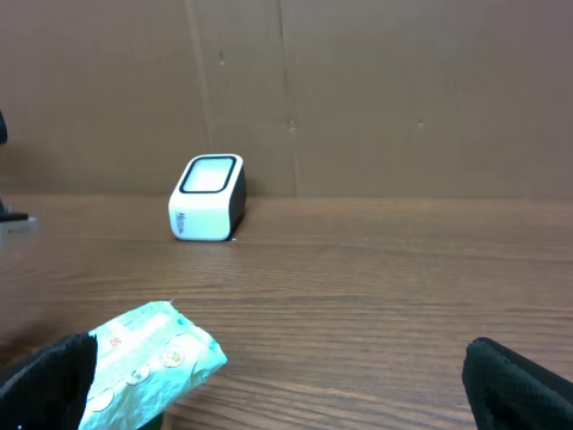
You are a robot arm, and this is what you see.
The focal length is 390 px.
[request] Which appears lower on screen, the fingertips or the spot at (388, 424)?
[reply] the spot at (388, 424)
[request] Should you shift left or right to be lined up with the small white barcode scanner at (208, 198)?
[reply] left
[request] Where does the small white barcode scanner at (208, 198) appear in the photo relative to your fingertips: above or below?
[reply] above
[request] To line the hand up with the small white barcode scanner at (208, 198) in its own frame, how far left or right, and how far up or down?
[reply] 10.0 centimeters to the left, 12.8 centimeters down
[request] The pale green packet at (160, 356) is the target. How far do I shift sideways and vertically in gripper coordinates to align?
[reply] 6.9 centimeters to the left, 9.4 centimeters down
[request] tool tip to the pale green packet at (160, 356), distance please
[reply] approx. 14.9 centimeters
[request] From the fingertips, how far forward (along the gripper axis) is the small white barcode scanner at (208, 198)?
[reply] approx. 41.0 centimeters
